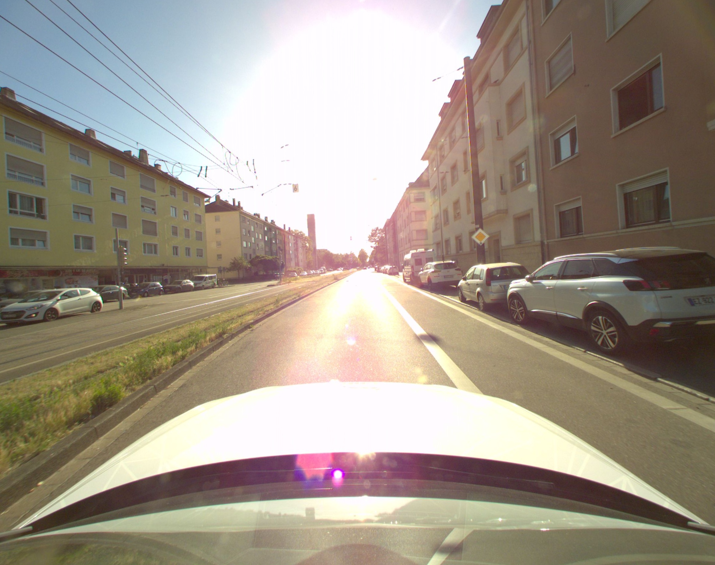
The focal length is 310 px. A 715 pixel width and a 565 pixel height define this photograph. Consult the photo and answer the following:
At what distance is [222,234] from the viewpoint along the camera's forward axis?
66.4 metres

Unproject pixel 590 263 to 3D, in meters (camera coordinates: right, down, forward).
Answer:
(4.13, -0.35, 5.60)

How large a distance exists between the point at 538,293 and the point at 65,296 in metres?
19.4

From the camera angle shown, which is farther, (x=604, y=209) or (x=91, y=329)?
(x=604, y=209)

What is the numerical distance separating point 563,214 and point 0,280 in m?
36.9

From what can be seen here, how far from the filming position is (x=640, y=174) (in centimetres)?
923

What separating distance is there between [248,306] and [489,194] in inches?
591

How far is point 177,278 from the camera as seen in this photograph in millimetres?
43941

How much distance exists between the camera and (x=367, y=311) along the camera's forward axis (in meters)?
10.6

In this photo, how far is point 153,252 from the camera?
38.8m

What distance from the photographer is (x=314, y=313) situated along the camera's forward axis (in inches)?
405

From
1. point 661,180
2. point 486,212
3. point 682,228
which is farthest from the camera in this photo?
point 486,212

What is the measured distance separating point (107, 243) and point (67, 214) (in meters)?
4.90

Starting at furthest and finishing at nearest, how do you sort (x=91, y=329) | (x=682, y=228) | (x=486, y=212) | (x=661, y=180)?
(x=486, y=212) → (x=91, y=329) → (x=661, y=180) → (x=682, y=228)

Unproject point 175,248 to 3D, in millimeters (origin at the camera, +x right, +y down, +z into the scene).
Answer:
(-26552, -4890, 44027)

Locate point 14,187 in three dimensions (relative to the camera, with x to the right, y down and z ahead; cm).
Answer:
(-2654, -726, 2272)

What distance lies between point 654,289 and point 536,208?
11.6 meters

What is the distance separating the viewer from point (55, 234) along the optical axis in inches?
1020

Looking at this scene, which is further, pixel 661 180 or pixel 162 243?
pixel 162 243

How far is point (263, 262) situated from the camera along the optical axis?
6681cm

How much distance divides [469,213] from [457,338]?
772 inches

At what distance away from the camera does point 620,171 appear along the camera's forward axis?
9929mm

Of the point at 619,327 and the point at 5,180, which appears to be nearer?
the point at 619,327
